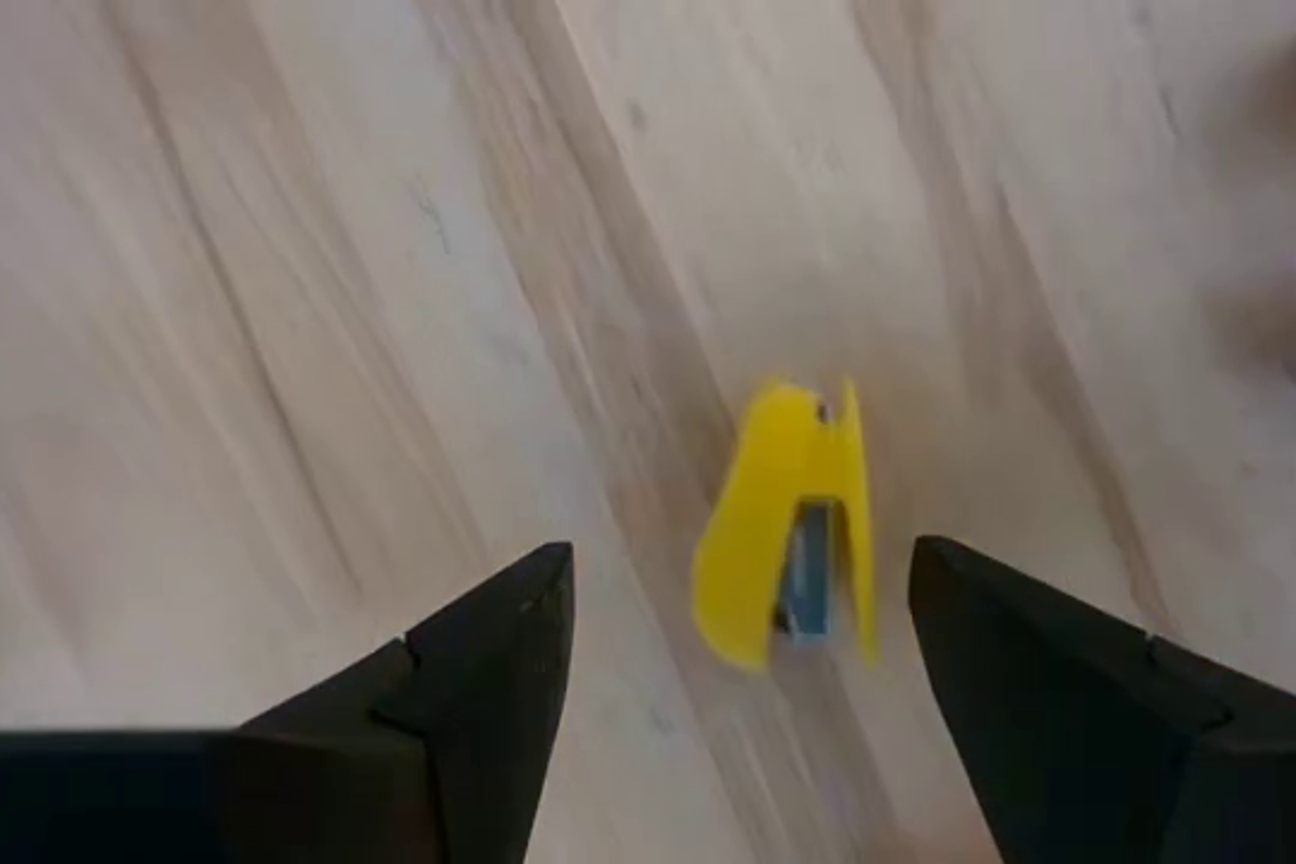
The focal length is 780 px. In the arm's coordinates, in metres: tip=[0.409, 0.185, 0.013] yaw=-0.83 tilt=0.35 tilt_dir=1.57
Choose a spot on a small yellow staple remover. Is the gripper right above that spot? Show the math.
Small yellow staple remover: pixel (790, 558)
Spot straight below the gripper: (742, 568)
Error right in the image ~ 0.007 m
Error up in the image ~ 0.005 m
Image right, in the arm's axes = (cos(yaw), sin(yaw)) = (cos(-0.83), sin(-0.83)) = (0.675, -0.738)
Image up, in the arm's axes = (-sin(yaw), cos(yaw)) = (0.738, 0.675)
Move = error right * image right + error up * image up = 0.007 * (0.675, -0.738) + 0.005 * (0.738, 0.675) = (0.008, -0.002) m
Target = tip + move = (0.409, 0.185) + (0.008, -0.002) = (0.417, 0.183) m
Distance to move = sqrt(0.008**2 + (-0.002)**2) = 0.008 m
Lined up (within 0.02 m)? 0.008 < 0.02, so yes
